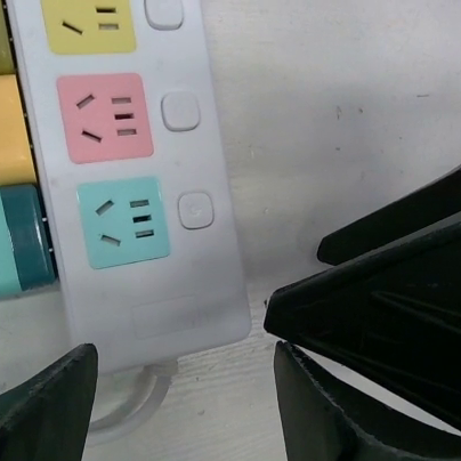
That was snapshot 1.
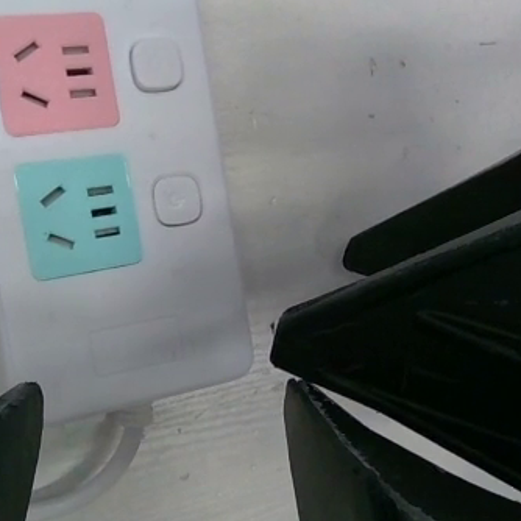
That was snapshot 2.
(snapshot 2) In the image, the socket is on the left.
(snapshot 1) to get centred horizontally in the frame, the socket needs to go right.
